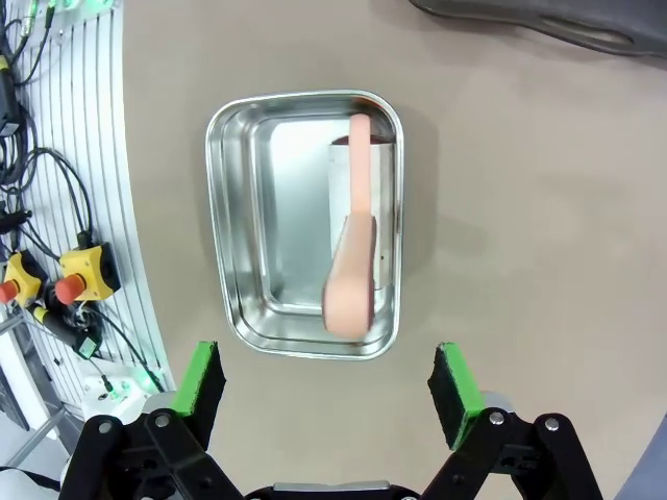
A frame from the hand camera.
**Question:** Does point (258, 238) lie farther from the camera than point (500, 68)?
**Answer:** yep

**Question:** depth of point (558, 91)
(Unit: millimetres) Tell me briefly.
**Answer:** About 230 mm.

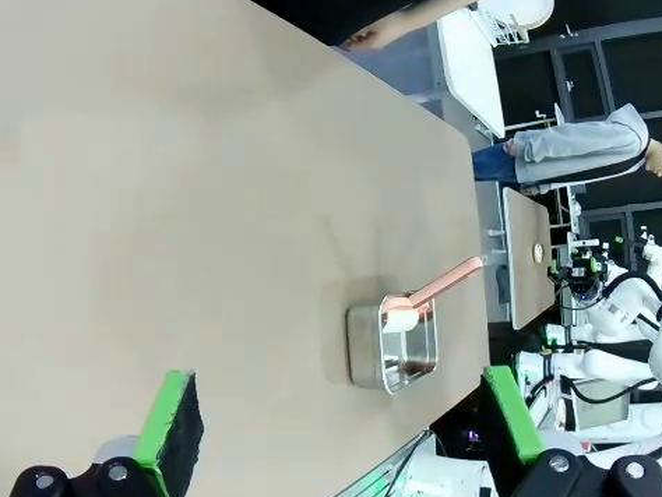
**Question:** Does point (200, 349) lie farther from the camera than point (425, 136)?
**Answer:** nope

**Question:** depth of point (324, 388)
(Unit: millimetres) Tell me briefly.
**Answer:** About 589 mm.

